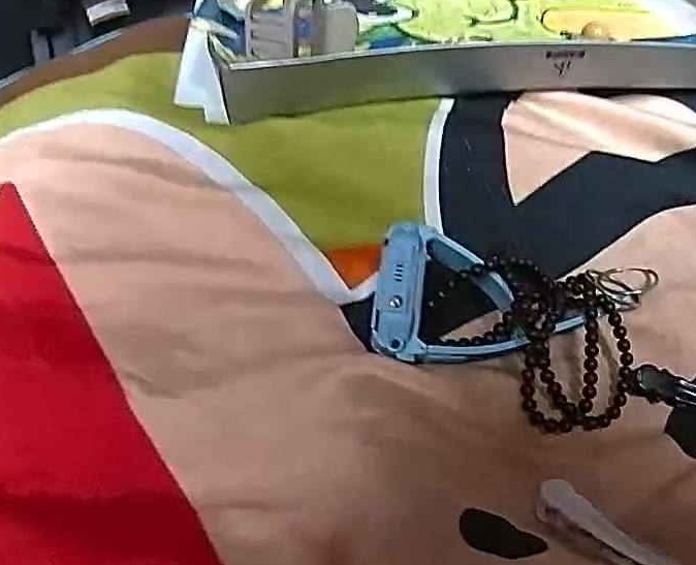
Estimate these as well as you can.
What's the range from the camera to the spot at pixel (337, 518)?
~0.196 m
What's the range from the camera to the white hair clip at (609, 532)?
~0.183 m
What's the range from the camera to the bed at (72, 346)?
~0.261 m
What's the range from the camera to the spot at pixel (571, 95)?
~0.348 m
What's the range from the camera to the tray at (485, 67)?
~0.327 m
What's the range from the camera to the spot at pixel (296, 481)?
~0.216 m
